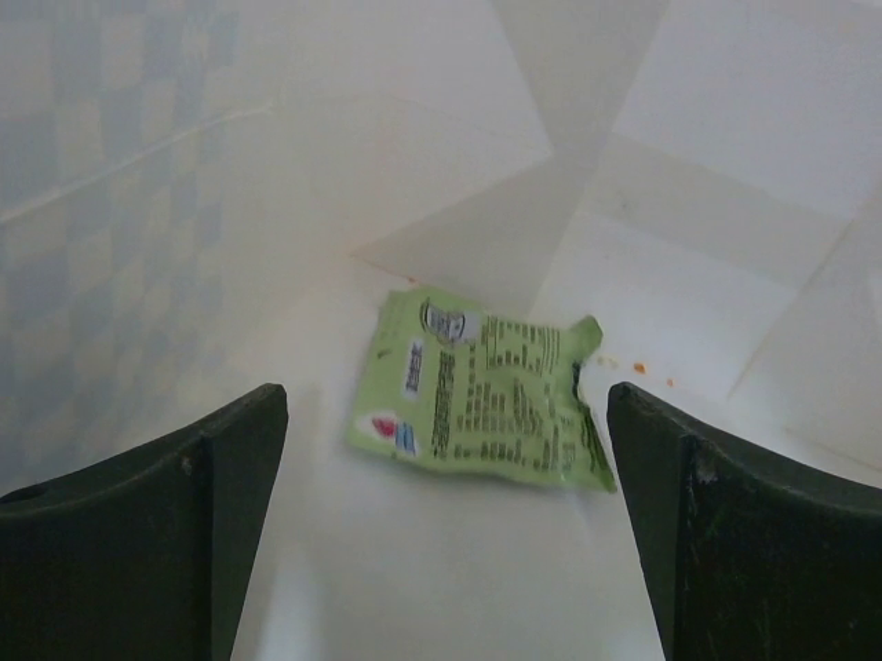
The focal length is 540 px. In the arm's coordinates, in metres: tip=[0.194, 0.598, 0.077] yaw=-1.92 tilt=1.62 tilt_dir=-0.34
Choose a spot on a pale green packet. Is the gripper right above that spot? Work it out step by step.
Pale green packet: at (466, 389)
Where the gripper would land: (419, 488)
Gap right in the image: about 0.017 m
Gap up in the image: about 0.043 m
Image right, in the arm's axes = (cos(yaw), sin(yaw)) = (cos(-1.92), sin(-1.92)) = (-0.342, -0.940)
Image up, in the arm's axes = (-sin(yaw), cos(yaw)) = (0.940, -0.342)
Move = gap right * image right + gap up * image up = 0.017 * (-0.342, -0.940) + 0.043 * (0.940, -0.342) = (0.035, -0.031) m
Goal = tip + move = (0.194, 0.598) + (0.035, -0.031) = (0.229, 0.567) m
Distance to move = sqrt(0.035^2 + (-0.031)^2) = 0.047 m
Lined up (within 0.02 m)? 0.047 >= 0.02, so no
